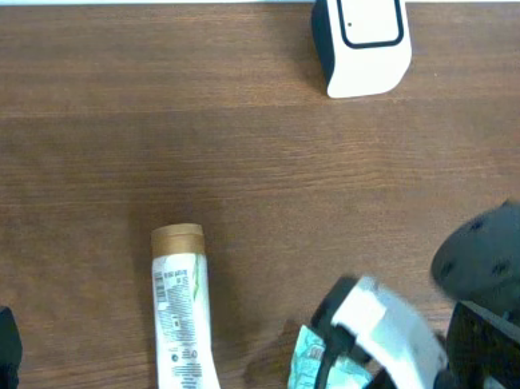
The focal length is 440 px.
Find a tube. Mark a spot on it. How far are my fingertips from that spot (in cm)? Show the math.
Where the fingertips would meet: at (233, 329), depth ≈ 9.5 cm
Tube: at (189, 386), depth ≈ 34.8 cm
Forward = object depth - fingertip depth = 34.8 - 9.5 = 25.3 cm
Right of the fingertips ≈ -3.8 cm
Down from the fingertips ≈ 13.6 cm
Distance = sqrt(forward^2 + right^2 + down^2) = sqrt(25.3^2 + (-3.8)^2 + 13.6^2) = 29.0 cm
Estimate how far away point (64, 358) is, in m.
0.38
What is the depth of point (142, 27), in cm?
50.8
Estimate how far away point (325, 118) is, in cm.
49.8
